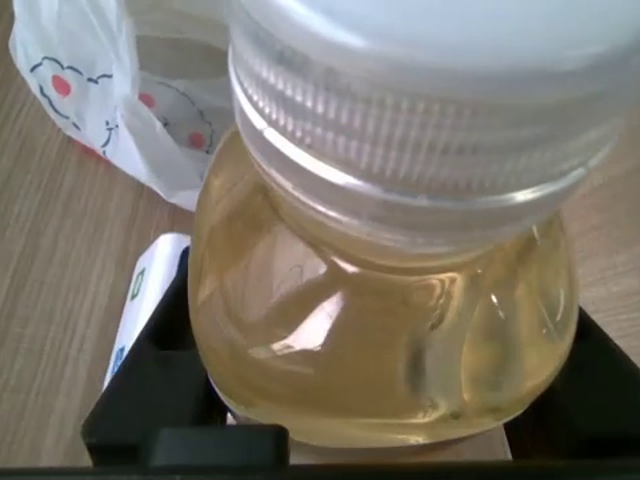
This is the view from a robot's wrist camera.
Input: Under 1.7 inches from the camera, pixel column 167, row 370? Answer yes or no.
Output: no
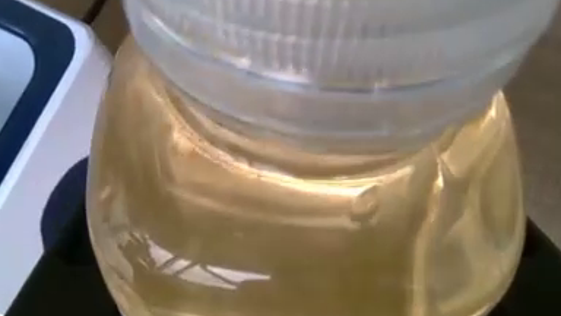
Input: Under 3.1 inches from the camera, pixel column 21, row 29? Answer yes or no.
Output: no
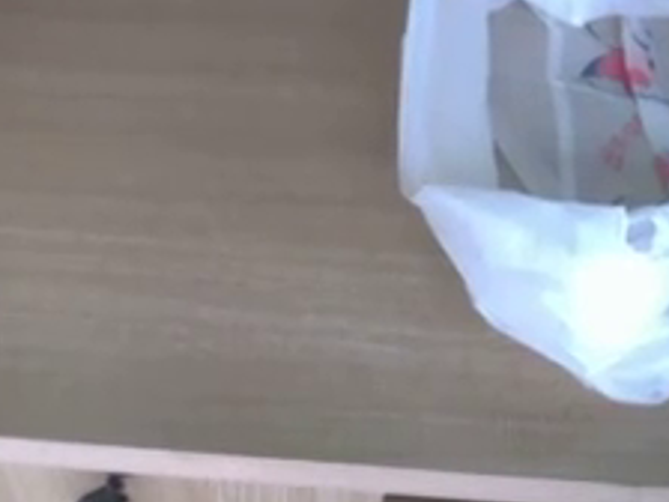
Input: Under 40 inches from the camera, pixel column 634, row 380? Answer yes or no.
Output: yes
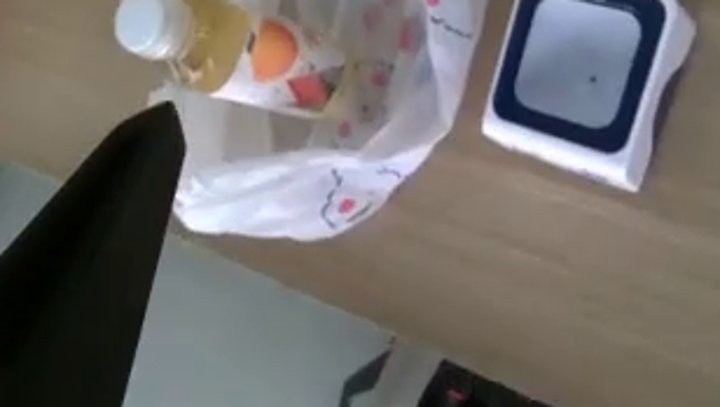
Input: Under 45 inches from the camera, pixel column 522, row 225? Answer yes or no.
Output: yes
